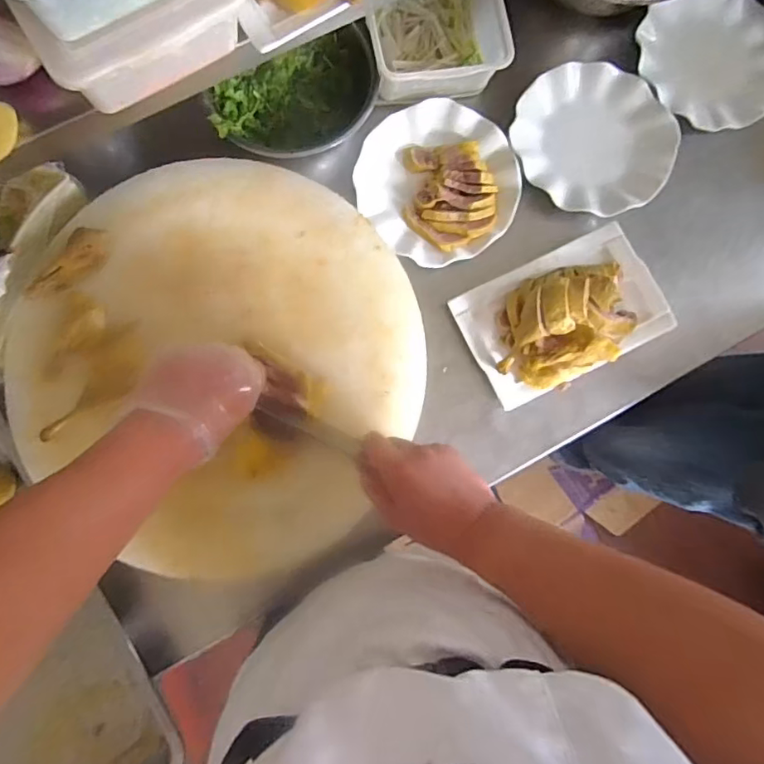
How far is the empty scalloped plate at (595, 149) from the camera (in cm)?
72.2
